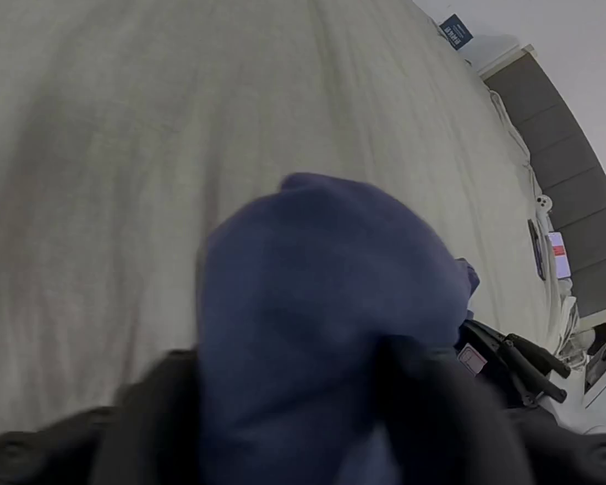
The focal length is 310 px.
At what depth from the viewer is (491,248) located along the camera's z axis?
387 millimetres

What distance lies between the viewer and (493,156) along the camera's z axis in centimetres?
60.3

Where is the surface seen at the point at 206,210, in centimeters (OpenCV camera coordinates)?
(-4.2, -1.3, 13.0)

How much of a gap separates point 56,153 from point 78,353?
7.2cm

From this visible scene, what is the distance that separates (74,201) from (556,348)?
0.914 metres

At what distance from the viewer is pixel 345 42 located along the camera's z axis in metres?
0.280

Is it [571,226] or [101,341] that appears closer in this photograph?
[101,341]

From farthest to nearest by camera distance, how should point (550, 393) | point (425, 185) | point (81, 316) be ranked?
1. point (425, 185)
2. point (550, 393)
3. point (81, 316)

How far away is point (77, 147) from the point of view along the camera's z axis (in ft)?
0.319

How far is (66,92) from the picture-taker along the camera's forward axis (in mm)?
96

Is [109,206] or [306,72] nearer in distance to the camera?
[109,206]

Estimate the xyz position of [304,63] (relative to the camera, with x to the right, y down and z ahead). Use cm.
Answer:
(0.0, -13.7, 21.3)

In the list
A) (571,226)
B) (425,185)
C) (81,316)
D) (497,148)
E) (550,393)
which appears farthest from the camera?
(571,226)

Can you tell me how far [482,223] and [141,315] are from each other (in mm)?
421

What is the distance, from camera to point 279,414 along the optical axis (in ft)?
0.280

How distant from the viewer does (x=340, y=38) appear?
0.901 ft

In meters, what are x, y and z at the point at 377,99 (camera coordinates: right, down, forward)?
(0.073, -0.139, 0.278)

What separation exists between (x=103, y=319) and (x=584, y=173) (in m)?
1.302

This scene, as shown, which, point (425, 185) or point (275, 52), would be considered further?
point (425, 185)

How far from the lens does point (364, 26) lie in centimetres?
34.3

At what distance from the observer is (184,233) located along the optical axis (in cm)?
12.1

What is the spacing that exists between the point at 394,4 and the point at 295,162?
710 millimetres

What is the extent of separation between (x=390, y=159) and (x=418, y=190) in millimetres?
43
